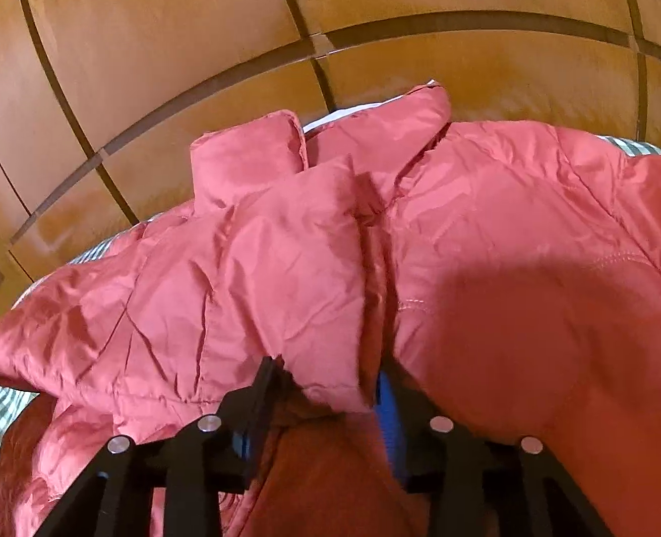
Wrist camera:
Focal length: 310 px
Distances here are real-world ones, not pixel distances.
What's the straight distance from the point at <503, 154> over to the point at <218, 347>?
19.7cm
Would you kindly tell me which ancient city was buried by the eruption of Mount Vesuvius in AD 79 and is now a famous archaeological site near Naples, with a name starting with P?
Pompeii
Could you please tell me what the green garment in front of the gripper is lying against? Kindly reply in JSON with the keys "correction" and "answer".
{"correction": "The garment is pinkish red, not green.", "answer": "It lies on a striped fabric surface, in front of a brown panelled backing."}
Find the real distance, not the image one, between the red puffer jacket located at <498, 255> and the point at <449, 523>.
11.7cm
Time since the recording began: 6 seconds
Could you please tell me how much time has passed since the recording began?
6 seconds have passed since the recording began.
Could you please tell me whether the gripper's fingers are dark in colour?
Yes, the gripper's fingers are black.
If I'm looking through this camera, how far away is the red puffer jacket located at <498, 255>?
12.9cm
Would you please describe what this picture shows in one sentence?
A black two-fingered gripper is reaching towards a crumpled pinkish-red padded garment spread on striped fabric, with a glossy brown panelled surface behind it.
